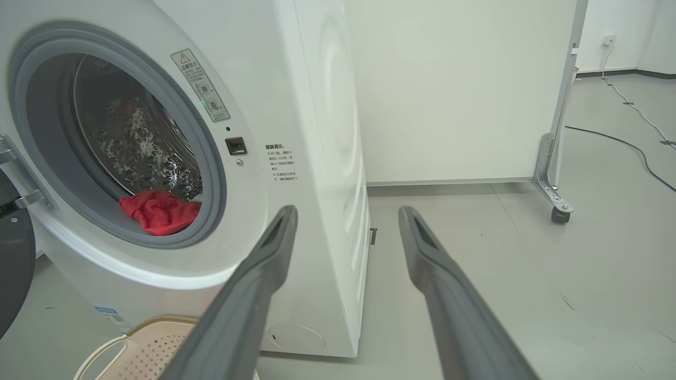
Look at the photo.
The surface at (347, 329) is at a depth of 47 cm.
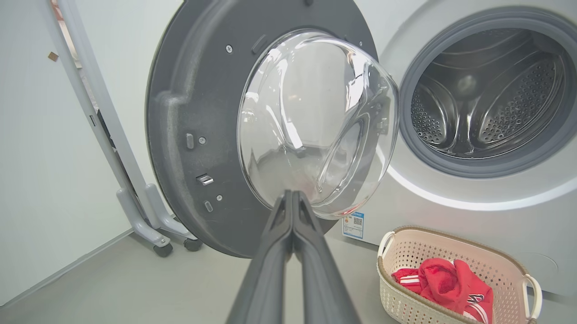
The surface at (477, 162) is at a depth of 47 cm.
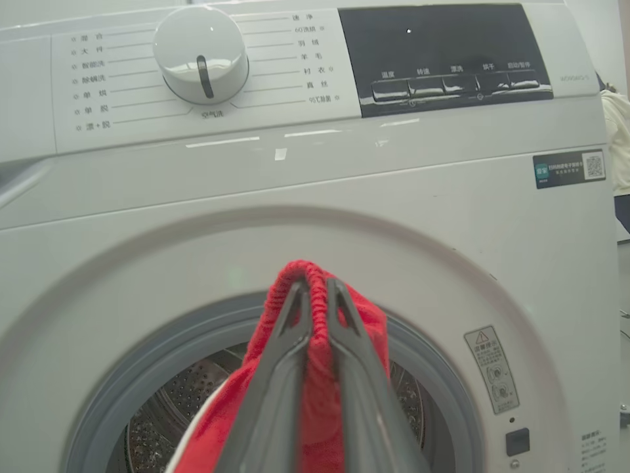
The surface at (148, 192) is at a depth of 18 cm.
